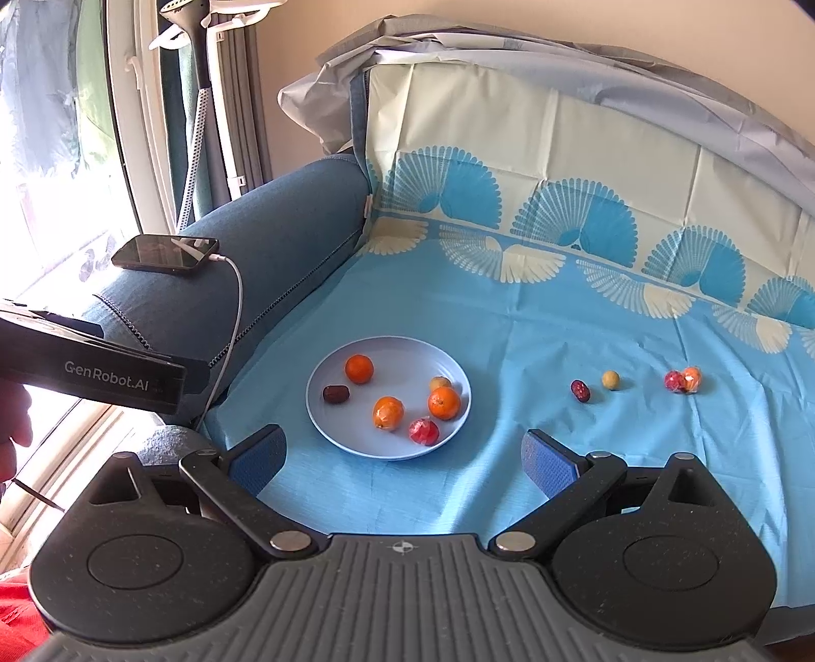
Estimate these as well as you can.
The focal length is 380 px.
Given the blue sheet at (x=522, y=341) and the orange fruit at (x=442, y=403), the farther one from the lens is the blue sheet.
To fit around the plate, the fingers should spread 19.6 cm.
From where the picture was taken, the plate is about 50.5 cm away.
The estimated depth of the small yellow fruit at (x=609, y=378) from the camera is 46.7 cm.
Edge to edge, the orange fruit at (x=442, y=403) spans 3.7 cm.
